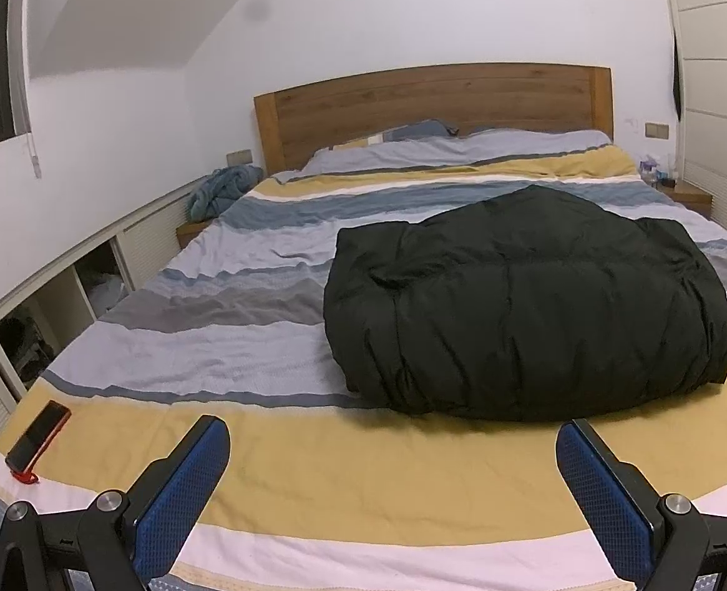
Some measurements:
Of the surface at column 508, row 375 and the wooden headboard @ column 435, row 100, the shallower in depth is the surface at column 508, row 375.
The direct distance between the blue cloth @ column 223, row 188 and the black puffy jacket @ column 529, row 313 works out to 1.69 metres.
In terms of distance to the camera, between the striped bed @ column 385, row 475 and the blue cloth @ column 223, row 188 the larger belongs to the blue cloth.
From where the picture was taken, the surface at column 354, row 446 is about 0.35 metres away.
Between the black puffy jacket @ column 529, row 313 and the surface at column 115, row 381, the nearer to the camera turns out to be the black puffy jacket @ column 529, row 313.
